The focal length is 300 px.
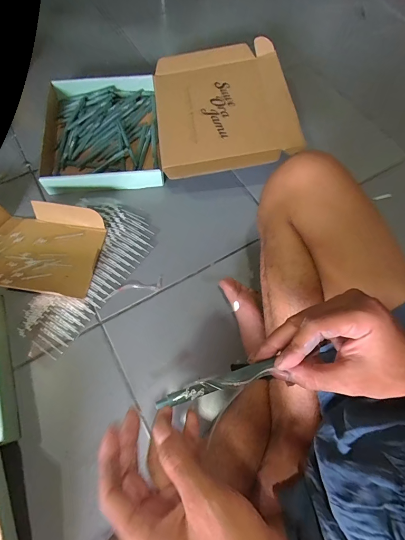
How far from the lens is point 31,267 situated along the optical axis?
1.930 ft

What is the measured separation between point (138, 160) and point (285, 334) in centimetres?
56.7

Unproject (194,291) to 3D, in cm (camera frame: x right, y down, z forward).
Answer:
(-1.5, 4.1, 56.5)

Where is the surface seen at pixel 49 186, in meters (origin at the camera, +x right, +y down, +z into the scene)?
(-0.319, -0.173, 0.630)

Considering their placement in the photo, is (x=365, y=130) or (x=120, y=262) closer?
(x=120, y=262)

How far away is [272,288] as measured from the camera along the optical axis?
1.364 feet

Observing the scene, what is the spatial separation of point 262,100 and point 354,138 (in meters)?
0.566

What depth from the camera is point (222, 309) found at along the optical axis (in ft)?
1.848

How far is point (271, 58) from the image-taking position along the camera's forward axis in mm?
675

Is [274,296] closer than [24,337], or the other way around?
[274,296]

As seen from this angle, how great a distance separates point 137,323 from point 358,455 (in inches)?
14.83

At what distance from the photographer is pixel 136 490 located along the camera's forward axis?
22.7 cm

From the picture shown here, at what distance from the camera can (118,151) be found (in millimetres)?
687

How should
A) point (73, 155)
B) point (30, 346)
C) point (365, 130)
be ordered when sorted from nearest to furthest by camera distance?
1. point (30, 346)
2. point (73, 155)
3. point (365, 130)

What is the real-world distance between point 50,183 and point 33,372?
37.0 cm

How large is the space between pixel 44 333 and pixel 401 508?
55.5 cm

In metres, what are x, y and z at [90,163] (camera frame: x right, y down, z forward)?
(-0.254, -0.243, 0.689)

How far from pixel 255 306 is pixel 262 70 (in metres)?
0.515

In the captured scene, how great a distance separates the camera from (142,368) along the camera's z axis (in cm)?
52.2

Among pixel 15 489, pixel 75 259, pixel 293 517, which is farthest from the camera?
pixel 75 259

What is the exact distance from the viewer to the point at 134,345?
536mm

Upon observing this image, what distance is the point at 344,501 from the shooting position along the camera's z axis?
318 mm

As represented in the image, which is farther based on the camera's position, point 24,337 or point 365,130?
point 365,130
